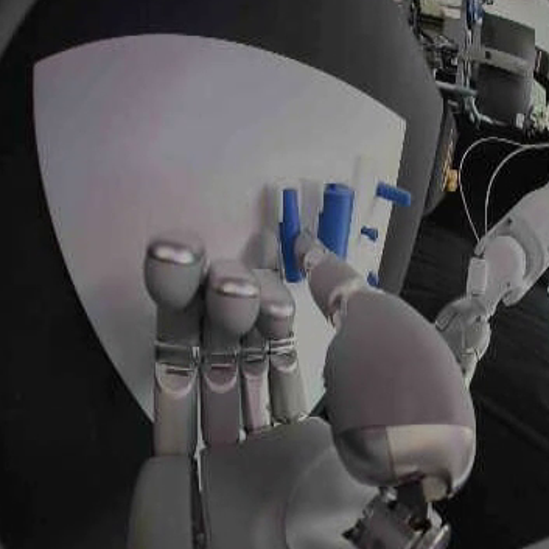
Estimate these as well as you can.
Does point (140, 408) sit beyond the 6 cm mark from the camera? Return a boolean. True
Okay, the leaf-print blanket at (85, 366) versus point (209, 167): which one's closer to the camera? Not in view.
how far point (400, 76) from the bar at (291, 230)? ~26.8 cm.
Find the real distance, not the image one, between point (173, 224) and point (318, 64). ~13.3 cm.
